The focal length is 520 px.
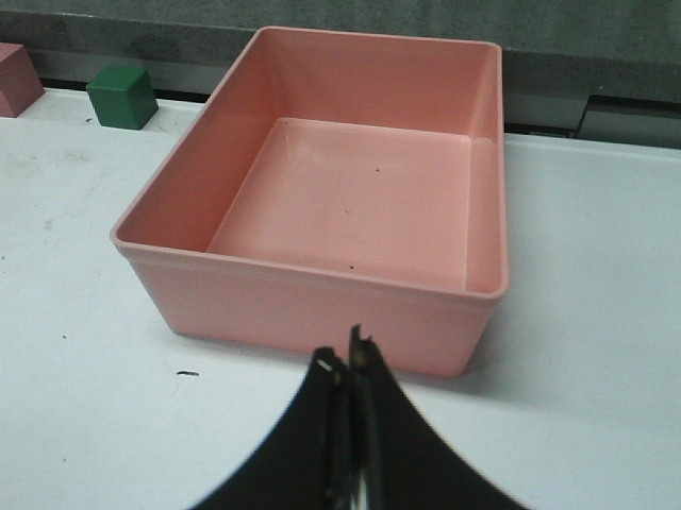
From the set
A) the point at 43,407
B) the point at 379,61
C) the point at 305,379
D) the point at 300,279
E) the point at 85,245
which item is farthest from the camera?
the point at 379,61

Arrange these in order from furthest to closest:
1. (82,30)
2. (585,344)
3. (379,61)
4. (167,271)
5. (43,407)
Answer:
(82,30)
(379,61)
(585,344)
(43,407)
(167,271)

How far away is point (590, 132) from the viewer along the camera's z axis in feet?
1.861

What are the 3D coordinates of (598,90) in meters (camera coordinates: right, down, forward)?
(0.257, -0.150, 0.520)

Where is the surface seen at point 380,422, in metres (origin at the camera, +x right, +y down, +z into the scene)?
(0.007, 0.028, 0.081)

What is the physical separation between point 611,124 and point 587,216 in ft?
0.457

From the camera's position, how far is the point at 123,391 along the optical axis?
361 millimetres

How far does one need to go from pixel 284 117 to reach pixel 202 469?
389 mm

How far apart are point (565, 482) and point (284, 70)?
447 millimetres

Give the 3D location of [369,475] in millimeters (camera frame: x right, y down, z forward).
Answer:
(4, 31, 70)

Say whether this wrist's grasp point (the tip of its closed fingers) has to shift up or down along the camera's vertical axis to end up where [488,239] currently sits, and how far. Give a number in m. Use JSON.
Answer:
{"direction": "up", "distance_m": 0.034}

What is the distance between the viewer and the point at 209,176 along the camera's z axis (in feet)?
1.439

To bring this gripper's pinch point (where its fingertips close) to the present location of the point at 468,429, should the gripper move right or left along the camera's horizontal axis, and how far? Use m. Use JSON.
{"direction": "right", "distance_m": 0.082}

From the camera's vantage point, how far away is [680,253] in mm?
448

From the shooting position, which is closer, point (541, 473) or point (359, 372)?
point (359, 372)

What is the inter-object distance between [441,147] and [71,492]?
438mm

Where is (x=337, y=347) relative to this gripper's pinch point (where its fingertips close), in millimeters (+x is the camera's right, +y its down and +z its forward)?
(-3, 41, 244)

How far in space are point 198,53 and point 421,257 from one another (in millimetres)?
341

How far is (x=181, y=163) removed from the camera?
0.394 metres

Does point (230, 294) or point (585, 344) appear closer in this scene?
point (230, 294)

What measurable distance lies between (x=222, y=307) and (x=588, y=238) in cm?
31.9

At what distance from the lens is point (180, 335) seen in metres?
0.393

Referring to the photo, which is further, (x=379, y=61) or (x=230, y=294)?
(x=379, y=61)

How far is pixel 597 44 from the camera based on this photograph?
0.517 metres

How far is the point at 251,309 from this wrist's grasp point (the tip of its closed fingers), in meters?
0.238

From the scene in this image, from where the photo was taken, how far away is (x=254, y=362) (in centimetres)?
37.6

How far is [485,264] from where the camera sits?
1.155ft
